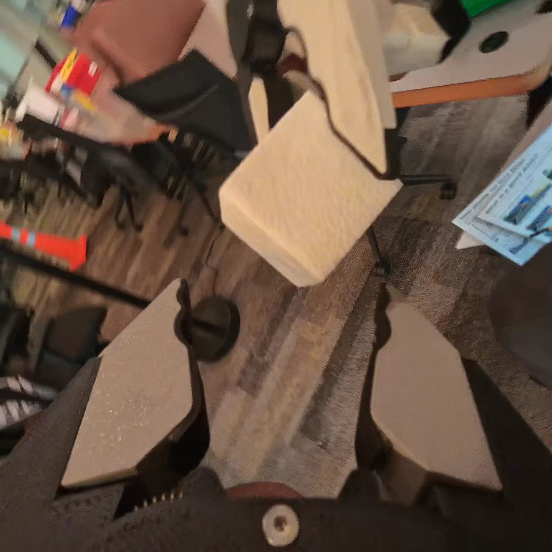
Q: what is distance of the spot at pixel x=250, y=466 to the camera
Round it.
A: 129 centimeters.
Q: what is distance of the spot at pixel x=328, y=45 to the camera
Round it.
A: 11 centimeters.
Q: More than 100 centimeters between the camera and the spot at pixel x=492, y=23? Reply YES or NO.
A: NO.
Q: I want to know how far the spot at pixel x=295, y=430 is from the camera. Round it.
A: 123 centimeters.
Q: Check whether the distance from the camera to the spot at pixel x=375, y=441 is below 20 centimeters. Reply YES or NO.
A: YES.
